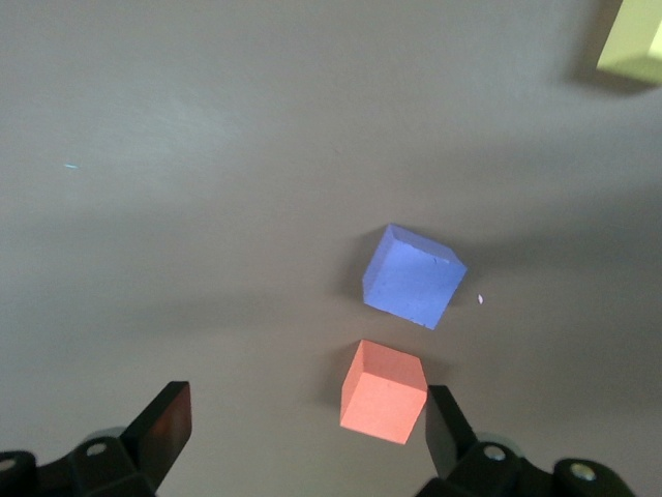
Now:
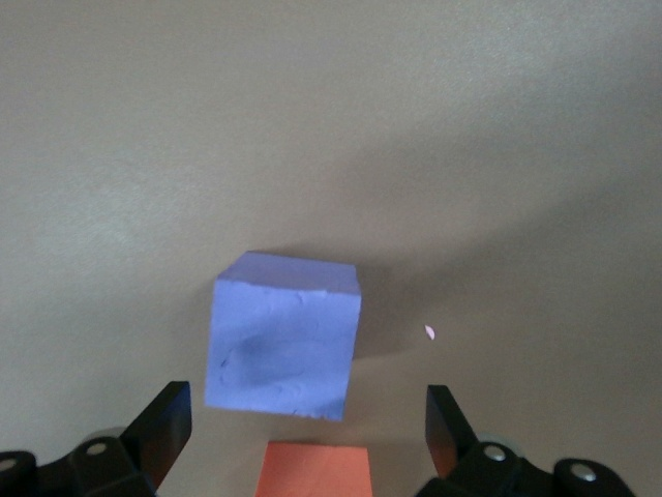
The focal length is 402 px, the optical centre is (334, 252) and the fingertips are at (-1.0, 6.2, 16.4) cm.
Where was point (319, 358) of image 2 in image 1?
[433, 294]
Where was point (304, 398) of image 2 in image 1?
[418, 313]
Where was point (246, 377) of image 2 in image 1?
[393, 294]
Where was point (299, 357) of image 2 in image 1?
[424, 291]
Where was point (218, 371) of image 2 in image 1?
[379, 287]
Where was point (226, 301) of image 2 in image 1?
[396, 251]
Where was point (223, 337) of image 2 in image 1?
[388, 269]
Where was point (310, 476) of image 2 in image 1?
[387, 365]
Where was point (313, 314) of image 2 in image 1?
[439, 271]
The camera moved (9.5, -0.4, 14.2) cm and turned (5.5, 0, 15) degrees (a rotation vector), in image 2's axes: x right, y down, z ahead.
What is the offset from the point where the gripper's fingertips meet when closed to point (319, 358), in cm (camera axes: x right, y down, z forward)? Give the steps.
Same point in image 1: (433, 294)
Lens distortion: small
With the camera's turn undone = (433, 294) rotated by (-5.5, 0, -15) degrees = (447, 305)
Parallax in x = 447 - 319 = 128 px
Pixels from centre = 447 - 334 = 113 px
Depth = (focal length * move right - pixels from centre * move ahead) / parallax = (402 * 9.5 - 113 * 14.2) / 128 = (3819 - 1604.6) / 128 = 2214.4 / 128 = 17.3 cm
Right of the camera = (x - centre x) * depth / focal length = (319 - 334) * 17.3 / 402 = -0.6 cm
Down from the camera = (y - centre y) * depth / focal length = (358 - 252) * 17.3 / 402 = 4.6 cm
From the fingertips = (right, down, depth) - fingertips = (-0.6, 4.6, 17.3) - (-1.0, 6.2, 16.4) = (0.4, -1.6, 0.9) cm
Between the fingers? maybe
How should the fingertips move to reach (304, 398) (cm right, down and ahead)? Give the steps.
Same point in image 1: (418, 313)
Lens distortion: small
With the camera's turn undone = (418, 313) rotated by (-5.5, 0, -15) degrees = (438, 328)
Parallax in x = 438 - 304 = 134 px
Pixels from centre = 438 - 334 = 104 px
Depth = (focal length * move right - pixels from centre * move ahead) / parallax = (402 * 9.5 - 104 * 14.2) / 134 = (3819 - 1476.8) / 134 = 2342.2 / 134 = 17.5 cm
Right of the camera = (x - centre x) * depth / focal length = (304 - 334) * 17.5 / 402 = -1.3 cm
Down from the camera = (y - centre y) * depth / focal length = (398 - 252) * 17.5 / 402 = 6.4 cm
From the fingertips = (right, down, depth) - fingertips = (-1.3, 6.4, 17.5) - (-1.0, 6.2, 16.4) = (-0.3, 0.2, 1.1) cm
Between the fingers? maybe
